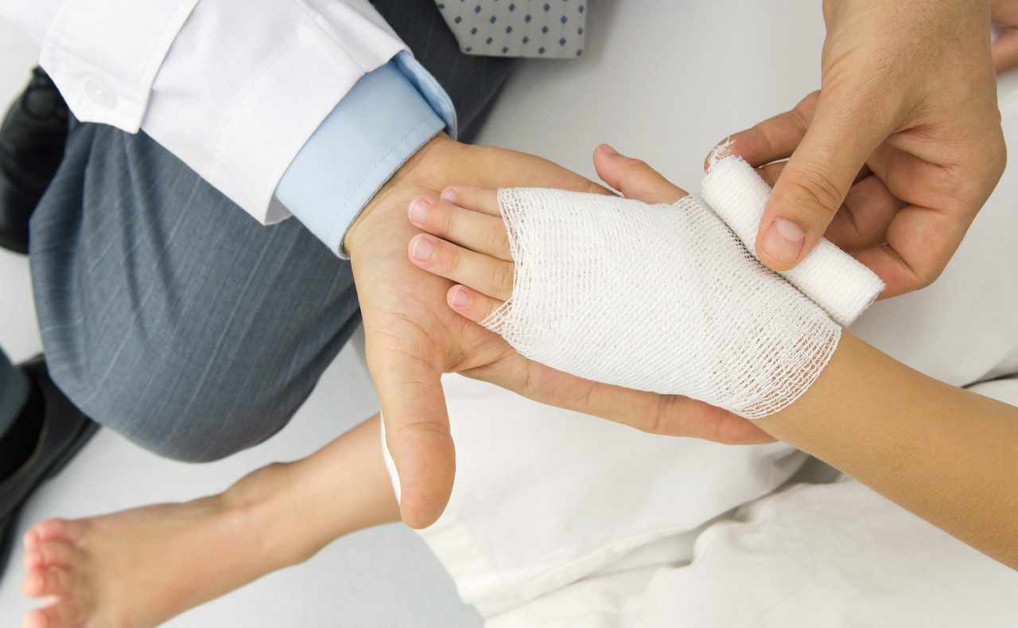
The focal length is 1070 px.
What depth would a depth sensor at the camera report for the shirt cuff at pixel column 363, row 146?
Looks like 46.3 centimeters.
